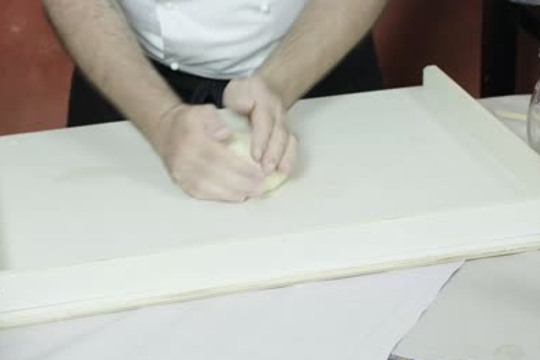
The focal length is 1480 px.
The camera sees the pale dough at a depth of 2.13 m.
